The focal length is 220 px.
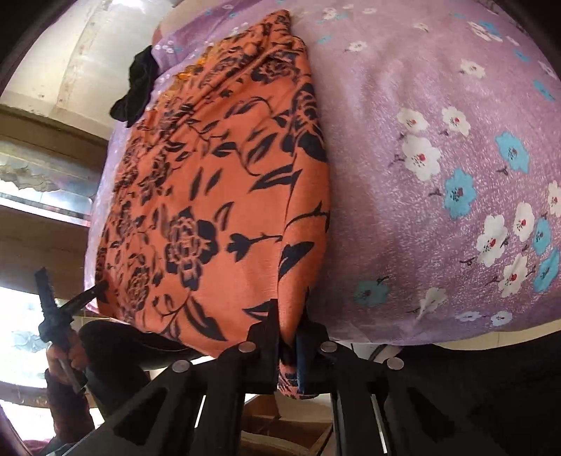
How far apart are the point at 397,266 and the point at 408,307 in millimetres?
21

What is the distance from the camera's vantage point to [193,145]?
0.194 meters

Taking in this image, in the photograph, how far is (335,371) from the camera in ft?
0.212

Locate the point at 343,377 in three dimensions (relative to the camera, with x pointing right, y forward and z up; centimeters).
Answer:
(2.0, 6.1, -4.4)

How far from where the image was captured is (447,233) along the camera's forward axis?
80mm

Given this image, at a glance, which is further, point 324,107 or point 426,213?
point 324,107

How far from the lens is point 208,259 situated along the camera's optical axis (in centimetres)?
14.9

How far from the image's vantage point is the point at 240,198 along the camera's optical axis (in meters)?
0.140

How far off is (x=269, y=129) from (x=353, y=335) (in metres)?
0.143

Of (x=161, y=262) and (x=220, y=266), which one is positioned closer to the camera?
(x=220, y=266)

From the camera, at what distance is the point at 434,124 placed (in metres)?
0.081

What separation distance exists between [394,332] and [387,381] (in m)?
0.042

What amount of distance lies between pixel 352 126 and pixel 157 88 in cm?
71.8

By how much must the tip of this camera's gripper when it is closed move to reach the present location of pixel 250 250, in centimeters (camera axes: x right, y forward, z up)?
(-2.2, 0.1, 3.4)

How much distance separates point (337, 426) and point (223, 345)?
107mm

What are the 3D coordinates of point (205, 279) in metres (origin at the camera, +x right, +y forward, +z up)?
(-0.057, 0.149, -0.024)

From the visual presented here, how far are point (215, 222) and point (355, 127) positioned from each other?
11.3cm

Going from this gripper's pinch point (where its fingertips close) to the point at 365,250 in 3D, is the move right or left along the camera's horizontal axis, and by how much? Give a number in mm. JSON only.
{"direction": "right", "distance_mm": 38}

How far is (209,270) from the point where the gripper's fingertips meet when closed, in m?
0.061

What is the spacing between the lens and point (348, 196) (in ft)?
0.347

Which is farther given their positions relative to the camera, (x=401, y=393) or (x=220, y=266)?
(x=220, y=266)

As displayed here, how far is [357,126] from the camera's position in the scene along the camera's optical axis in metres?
0.107

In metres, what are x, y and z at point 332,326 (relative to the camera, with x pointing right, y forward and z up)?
(0.026, 0.105, -0.041)

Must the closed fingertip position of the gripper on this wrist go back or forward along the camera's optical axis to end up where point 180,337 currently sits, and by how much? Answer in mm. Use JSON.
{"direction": "forward", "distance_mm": 26}

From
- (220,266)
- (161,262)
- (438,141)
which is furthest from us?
(161,262)

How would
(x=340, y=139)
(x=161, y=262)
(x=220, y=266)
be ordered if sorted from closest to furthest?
(x=340, y=139)
(x=220, y=266)
(x=161, y=262)

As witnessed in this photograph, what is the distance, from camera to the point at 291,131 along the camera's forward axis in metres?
0.124
